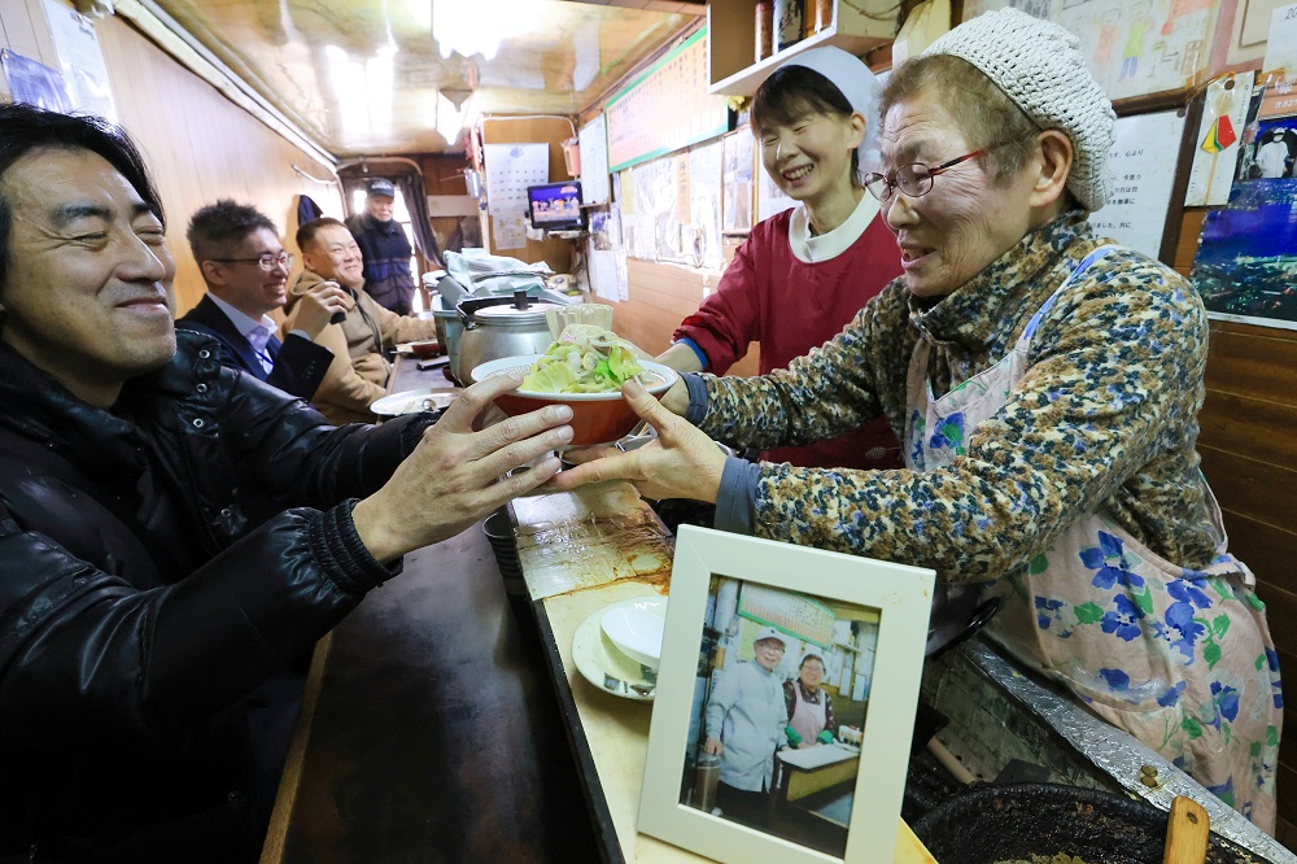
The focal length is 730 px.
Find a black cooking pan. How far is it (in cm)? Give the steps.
Location: (1052, 828)
Endpoints: (917, 820), (1260, 862)
Span in the image = √((1260 − 917)² + (862 − 820)²) = 346 px
True span ≈ 32.1 cm
Depth = focal length × true span / span in the image = 730 × 32.1 / 346 = 67.7 cm
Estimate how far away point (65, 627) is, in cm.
71.6
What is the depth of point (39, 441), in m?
0.939
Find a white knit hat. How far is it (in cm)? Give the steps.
Location: (1043, 87)
Endpoints: (981, 14), (1110, 191)
Span in the image = √((1110 − 981)² + (191 − 14)²) = 219 px
True span ≈ 24.0 cm
Depth = focal length × true span / span in the image = 730 × 24.0 / 219 = 80.0 cm
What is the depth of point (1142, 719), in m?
0.866
